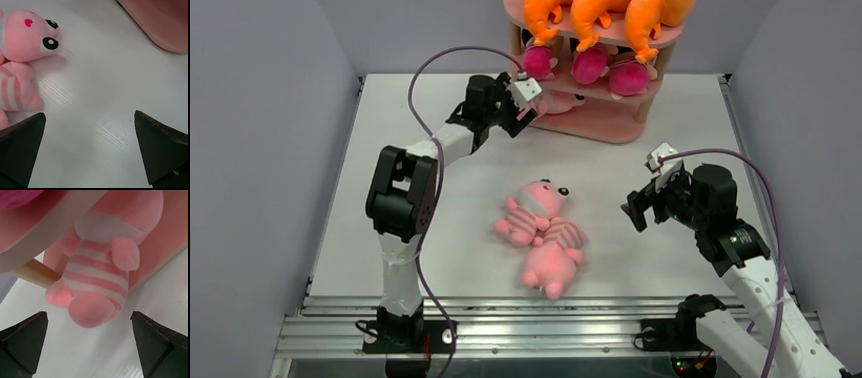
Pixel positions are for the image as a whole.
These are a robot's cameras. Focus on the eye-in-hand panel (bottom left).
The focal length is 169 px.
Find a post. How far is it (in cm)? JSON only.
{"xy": [34, 273], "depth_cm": 20.8}
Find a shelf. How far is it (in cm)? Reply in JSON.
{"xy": [17, 237], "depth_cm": 8.0}
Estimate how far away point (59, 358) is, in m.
0.267
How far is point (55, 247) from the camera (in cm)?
28.1
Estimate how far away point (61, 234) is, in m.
0.089
